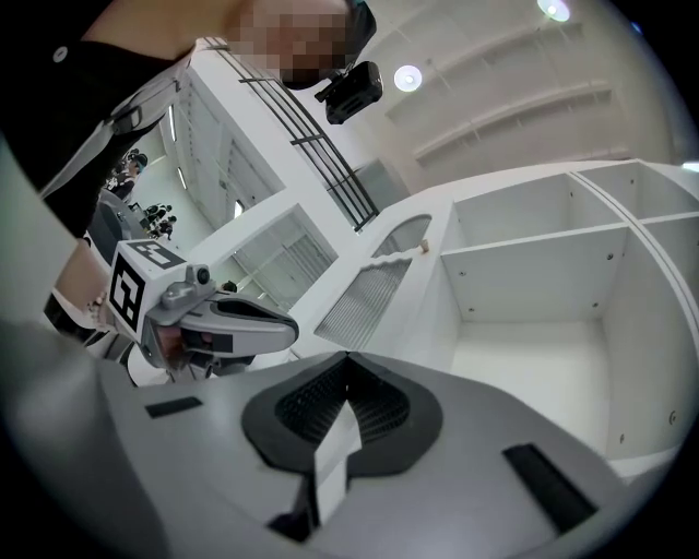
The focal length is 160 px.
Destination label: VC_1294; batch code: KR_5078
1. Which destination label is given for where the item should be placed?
The destination label given is VC_1294.
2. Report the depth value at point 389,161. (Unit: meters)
~3.1 m.
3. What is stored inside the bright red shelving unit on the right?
The shelving unit on the right is white rather than red, and its visible compartments appear empty.
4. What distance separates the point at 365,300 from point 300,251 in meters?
~2.3 m.
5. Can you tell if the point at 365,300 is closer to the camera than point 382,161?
Yes.
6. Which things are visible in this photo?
Grippers, a person, shelving, a railing, windows, ceiling lights
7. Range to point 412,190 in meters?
~3.4 m.
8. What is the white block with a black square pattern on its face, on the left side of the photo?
It is a cube bearing printed fiducial markers, attached to a hand-held gripper.
